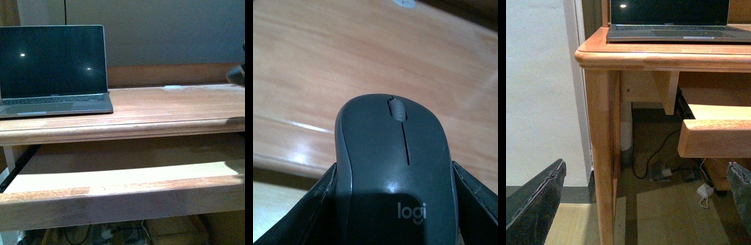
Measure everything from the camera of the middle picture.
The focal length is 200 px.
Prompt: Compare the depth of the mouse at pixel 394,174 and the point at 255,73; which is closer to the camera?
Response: mouse at pixel 394,174

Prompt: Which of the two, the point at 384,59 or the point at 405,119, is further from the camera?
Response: point at 384,59

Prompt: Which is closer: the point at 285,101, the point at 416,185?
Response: point at 416,185

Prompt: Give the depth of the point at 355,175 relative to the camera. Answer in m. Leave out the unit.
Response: 0.08

